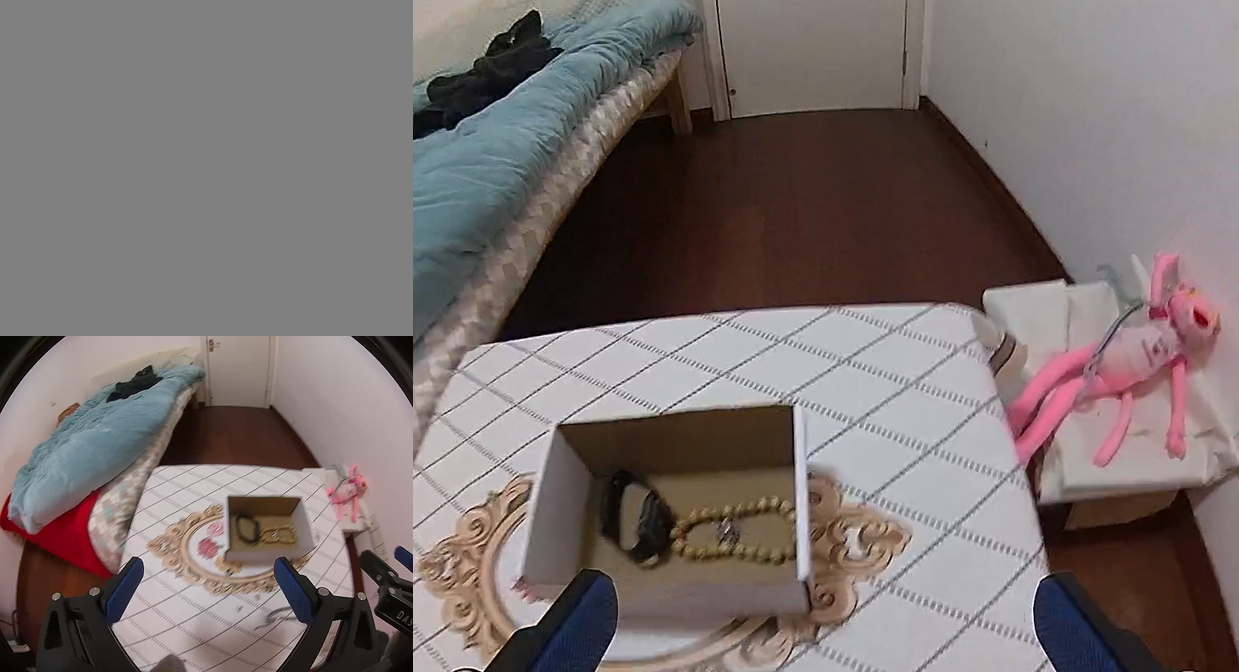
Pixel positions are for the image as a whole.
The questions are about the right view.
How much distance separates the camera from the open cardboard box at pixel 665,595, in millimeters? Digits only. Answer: 243
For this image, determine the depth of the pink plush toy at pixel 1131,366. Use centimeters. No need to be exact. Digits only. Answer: 69
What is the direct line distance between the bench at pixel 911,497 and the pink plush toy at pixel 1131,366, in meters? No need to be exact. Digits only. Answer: 0.55
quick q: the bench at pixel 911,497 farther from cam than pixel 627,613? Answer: yep
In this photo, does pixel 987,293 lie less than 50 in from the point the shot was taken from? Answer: yep
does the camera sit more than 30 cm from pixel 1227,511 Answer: yep
